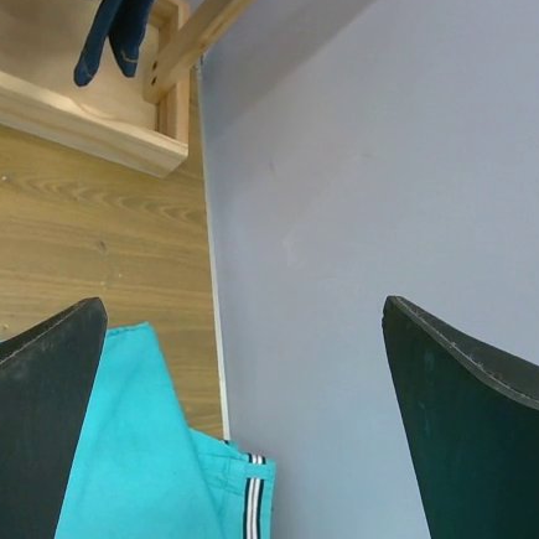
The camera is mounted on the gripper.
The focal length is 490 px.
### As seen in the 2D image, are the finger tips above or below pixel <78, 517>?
above

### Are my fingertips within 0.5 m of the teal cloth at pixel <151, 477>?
yes

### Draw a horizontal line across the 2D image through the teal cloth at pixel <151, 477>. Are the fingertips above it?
yes

